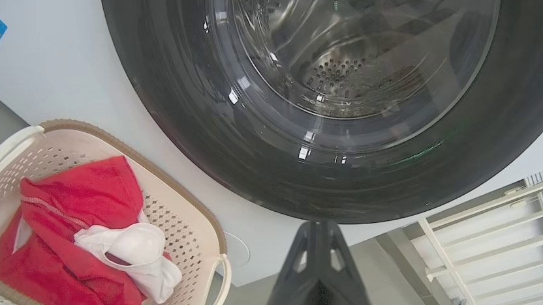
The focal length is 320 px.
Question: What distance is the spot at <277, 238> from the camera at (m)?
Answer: About 0.507 m

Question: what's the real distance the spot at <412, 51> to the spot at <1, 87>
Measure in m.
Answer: About 0.503 m

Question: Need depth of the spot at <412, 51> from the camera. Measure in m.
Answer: About 0.378 m

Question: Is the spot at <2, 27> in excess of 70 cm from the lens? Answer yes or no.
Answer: No

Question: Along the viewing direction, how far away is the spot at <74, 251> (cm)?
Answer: About 38.6 cm

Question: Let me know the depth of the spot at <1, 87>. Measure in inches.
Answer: About 17.2 in

